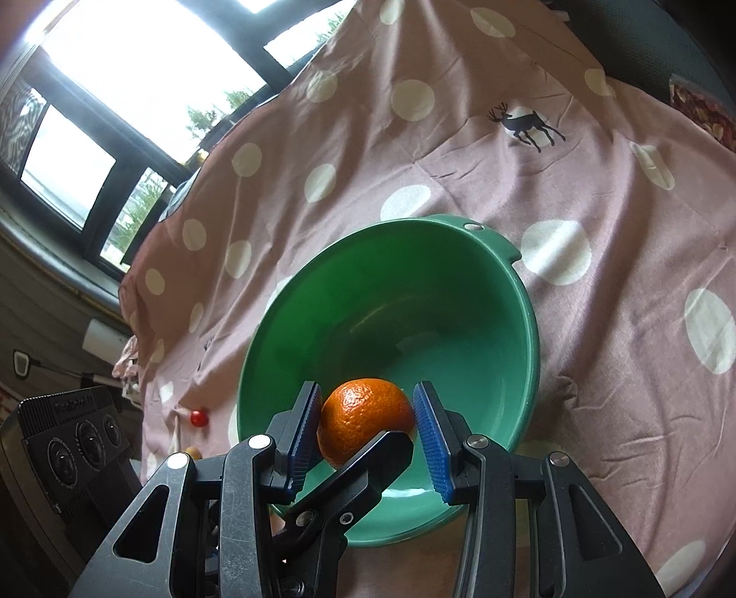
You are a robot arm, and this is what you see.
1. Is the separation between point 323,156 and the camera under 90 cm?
yes
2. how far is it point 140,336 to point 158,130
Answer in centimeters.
90.5 cm
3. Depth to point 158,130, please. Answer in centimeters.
76.5 cm
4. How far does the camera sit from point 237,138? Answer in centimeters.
43.9 cm
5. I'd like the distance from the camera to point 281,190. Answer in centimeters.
44.4 cm
